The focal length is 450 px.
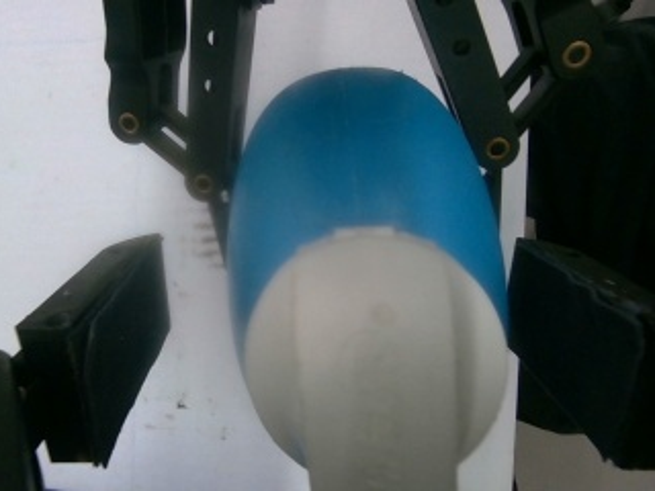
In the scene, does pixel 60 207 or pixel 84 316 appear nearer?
pixel 84 316

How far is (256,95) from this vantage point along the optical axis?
0.349 m

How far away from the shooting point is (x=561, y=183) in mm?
473

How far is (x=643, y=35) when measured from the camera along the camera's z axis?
46.7 cm

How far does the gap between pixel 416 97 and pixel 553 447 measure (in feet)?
3.424

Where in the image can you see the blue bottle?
[359,164]

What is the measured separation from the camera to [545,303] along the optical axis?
10.5 centimetres

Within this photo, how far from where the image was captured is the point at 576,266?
102mm

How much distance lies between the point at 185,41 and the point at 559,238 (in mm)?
483

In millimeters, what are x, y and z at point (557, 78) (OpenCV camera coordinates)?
(41, -30, 83)

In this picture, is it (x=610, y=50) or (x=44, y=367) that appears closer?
(x=44, y=367)

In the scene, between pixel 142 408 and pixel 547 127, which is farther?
pixel 547 127

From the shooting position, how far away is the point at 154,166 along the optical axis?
0.351m

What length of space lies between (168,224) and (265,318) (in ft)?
1.034

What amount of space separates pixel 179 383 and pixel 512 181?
304 mm

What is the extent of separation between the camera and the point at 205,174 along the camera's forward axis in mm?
94

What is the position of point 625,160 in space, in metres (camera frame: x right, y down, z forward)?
(0.279, -0.080, 0.440)

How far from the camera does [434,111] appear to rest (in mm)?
84
